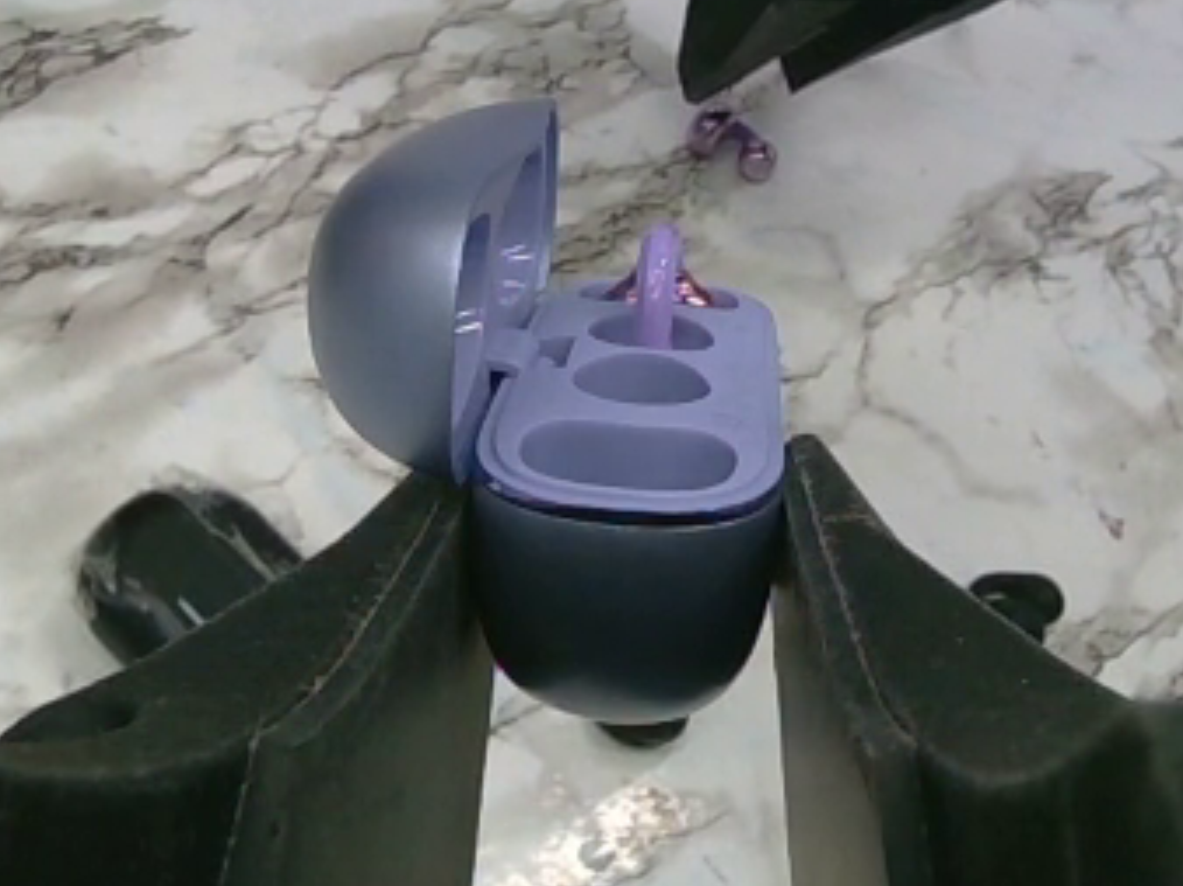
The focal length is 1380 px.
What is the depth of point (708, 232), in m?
0.41
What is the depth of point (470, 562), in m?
0.12
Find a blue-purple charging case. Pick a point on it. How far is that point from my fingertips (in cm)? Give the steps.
Where the fingertips would meet: pixel (636, 470), depth ~ 14.9 cm
Blue-purple charging case: pixel (621, 464), depth ~ 12.1 cm
Forward = object depth - fingertip depth = 12.1 - 14.9 = -2.8 cm
Right of the fingertips ~ 0.0 cm
Down from the fingertips ~ -0.4 cm
Total distance = sqrt(forward**2 + right**2 + down**2) = sqrt((-2.8)**2 + 0.0**2 + (-0.4)**2) = 2.8 cm
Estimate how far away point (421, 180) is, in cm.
11.6
